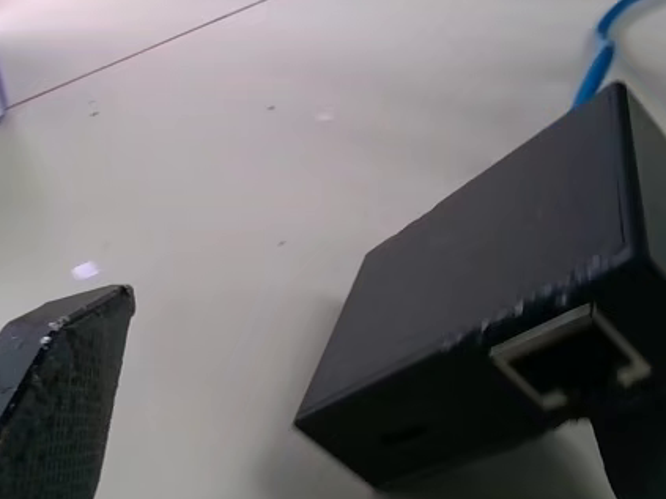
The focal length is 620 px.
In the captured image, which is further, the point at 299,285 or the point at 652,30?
the point at 652,30

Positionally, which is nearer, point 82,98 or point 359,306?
point 359,306

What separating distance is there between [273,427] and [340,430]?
18 mm

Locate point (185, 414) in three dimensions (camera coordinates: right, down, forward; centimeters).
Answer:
(-2.5, 2.8, 10.3)

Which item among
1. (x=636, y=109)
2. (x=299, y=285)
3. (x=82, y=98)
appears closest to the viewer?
(x=636, y=109)

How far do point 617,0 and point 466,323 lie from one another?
23.6cm

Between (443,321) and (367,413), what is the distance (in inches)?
0.68

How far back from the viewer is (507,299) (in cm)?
7.2

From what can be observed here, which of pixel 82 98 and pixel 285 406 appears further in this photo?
pixel 82 98

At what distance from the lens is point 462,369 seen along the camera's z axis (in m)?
0.07

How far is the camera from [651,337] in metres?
0.07

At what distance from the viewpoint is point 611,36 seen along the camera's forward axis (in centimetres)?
22.9

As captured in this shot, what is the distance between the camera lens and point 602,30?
0.769ft

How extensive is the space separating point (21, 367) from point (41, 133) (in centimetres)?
14.5

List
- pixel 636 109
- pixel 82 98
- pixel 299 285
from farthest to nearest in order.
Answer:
pixel 82 98, pixel 299 285, pixel 636 109

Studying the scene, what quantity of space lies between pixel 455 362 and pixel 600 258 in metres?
0.02

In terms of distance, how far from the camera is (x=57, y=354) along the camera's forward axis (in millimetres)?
71

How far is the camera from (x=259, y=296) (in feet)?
0.42

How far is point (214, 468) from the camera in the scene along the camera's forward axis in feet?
0.32

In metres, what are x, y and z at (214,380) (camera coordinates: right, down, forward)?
(-0.021, 0.023, 0.109)

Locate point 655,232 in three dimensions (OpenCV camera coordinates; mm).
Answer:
(33, -2, 67)

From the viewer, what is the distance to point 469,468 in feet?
0.32
